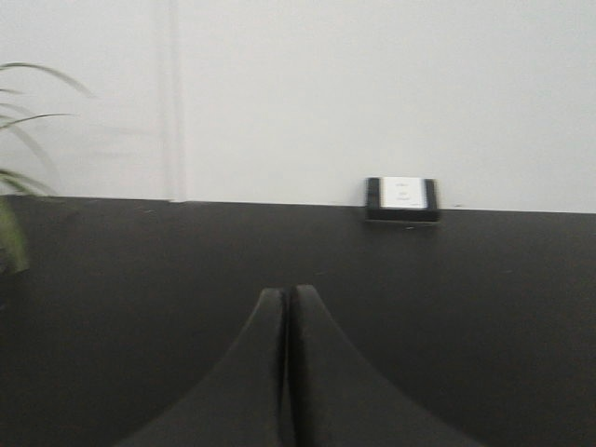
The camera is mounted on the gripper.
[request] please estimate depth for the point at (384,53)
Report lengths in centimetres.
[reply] 91.5 cm
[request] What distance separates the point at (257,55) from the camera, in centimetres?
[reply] 94.2 cm
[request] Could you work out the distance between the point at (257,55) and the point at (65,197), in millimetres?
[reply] 565 mm
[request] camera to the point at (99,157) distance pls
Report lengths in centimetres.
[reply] 105.8 cm
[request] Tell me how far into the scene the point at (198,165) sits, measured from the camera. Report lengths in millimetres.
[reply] 1038 mm
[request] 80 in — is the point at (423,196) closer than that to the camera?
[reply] yes
